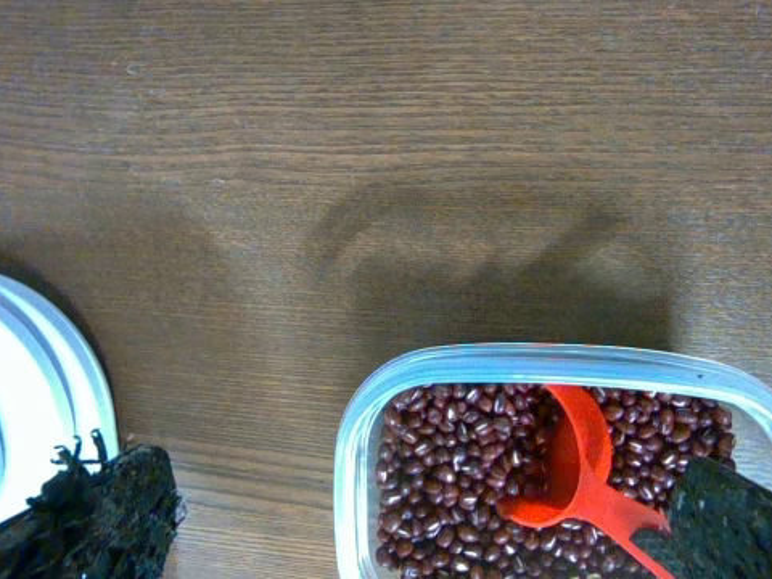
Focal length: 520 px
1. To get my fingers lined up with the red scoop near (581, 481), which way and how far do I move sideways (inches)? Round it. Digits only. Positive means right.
2
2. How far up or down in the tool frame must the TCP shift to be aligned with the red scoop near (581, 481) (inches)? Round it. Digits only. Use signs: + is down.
3
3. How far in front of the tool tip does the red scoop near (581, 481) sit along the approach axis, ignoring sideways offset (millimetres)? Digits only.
68
